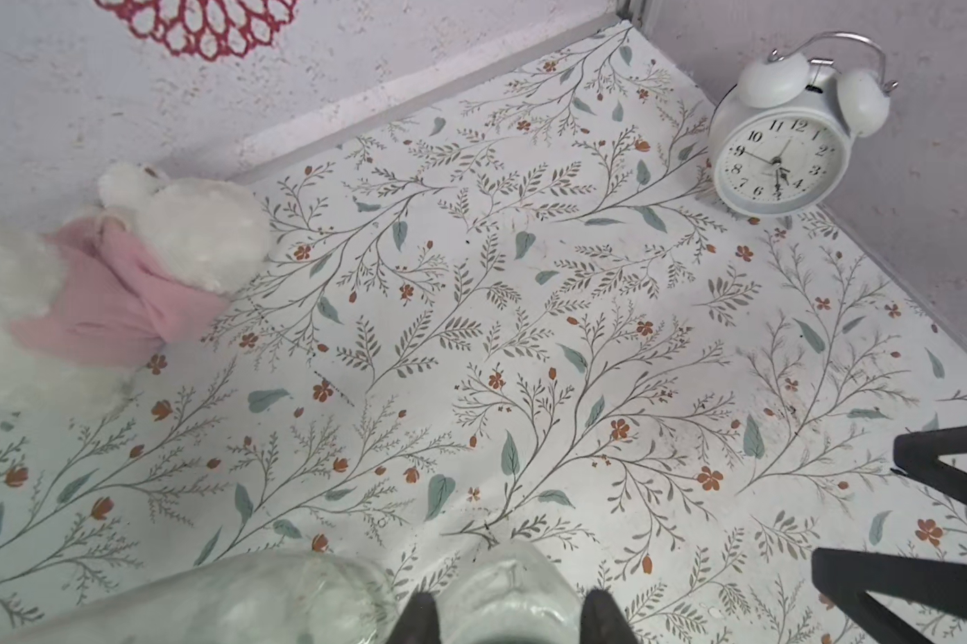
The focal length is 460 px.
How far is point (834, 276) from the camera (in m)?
0.424
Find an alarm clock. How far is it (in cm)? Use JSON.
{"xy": [791, 119], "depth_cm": 36.8}
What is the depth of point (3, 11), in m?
0.314
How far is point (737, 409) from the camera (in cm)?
37.3
